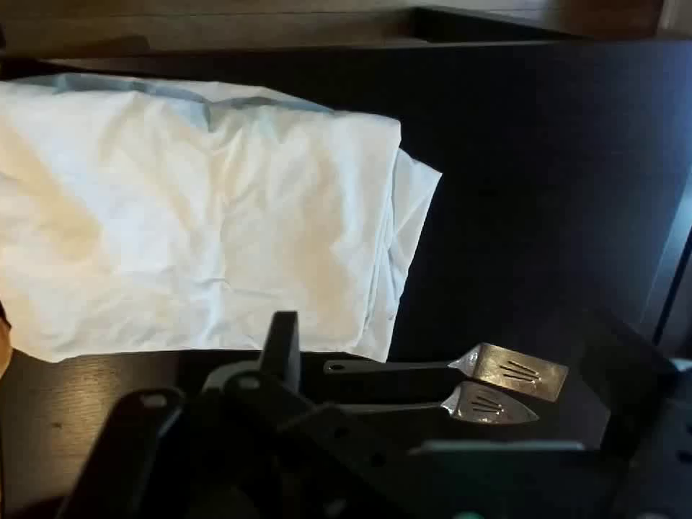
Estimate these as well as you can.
The spot at (176, 83) is at a depth of 419 millimetres.
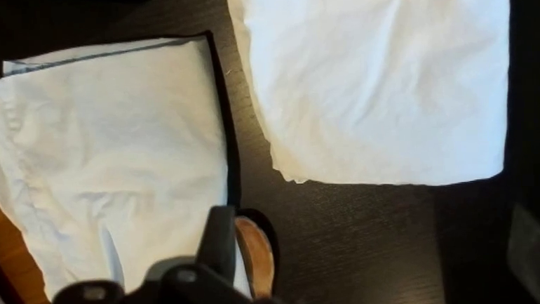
The spot at (200, 20) is at a depth of 431 millimetres.
